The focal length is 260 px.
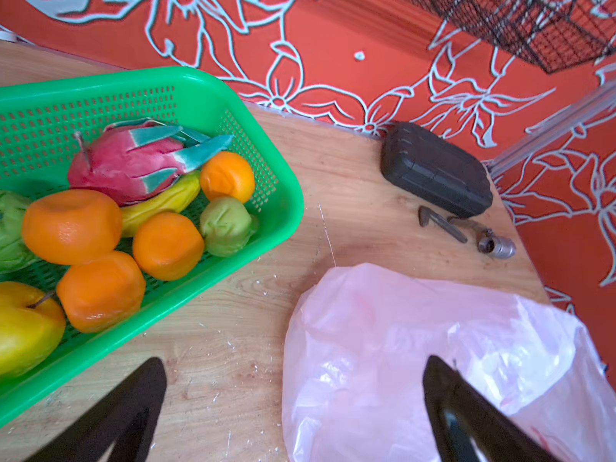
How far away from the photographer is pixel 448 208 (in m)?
0.597

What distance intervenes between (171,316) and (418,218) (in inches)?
19.21

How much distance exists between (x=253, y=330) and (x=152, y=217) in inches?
7.09

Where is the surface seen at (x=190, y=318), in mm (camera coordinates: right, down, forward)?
(-144, 100, 311)

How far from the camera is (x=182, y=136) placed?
31.8cm

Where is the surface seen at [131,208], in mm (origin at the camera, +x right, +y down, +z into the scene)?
(-210, -25, 294)

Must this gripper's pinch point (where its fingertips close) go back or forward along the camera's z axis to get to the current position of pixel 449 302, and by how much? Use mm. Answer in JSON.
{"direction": "forward", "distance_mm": 158}

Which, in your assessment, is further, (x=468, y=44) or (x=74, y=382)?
(x=468, y=44)

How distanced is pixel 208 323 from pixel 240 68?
1.366 ft

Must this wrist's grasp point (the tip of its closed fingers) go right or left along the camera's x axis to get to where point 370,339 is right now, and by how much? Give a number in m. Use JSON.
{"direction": "right", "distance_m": 0.074}

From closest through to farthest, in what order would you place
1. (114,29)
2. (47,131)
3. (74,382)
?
(74,382), (47,131), (114,29)

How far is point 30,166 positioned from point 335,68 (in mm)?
486

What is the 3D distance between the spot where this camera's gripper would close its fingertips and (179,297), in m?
0.170

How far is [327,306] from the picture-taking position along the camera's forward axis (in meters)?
0.327

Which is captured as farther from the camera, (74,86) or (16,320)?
(74,86)

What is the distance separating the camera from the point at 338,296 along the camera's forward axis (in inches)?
13.23

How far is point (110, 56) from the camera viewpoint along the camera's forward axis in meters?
0.413

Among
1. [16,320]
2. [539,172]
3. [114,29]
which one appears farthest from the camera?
[539,172]

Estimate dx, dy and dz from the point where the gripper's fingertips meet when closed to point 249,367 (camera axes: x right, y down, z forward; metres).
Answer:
(-0.065, 0.107, 0.222)

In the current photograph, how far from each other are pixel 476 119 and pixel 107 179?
2.521 feet

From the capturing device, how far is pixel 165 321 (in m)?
0.298

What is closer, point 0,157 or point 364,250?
point 0,157

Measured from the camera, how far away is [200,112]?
14.60 inches

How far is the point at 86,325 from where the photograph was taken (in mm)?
228

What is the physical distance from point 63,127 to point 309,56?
0.390 meters

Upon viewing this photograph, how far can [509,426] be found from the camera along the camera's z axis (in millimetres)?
69

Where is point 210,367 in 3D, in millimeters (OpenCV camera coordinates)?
(-115, 148, 300)
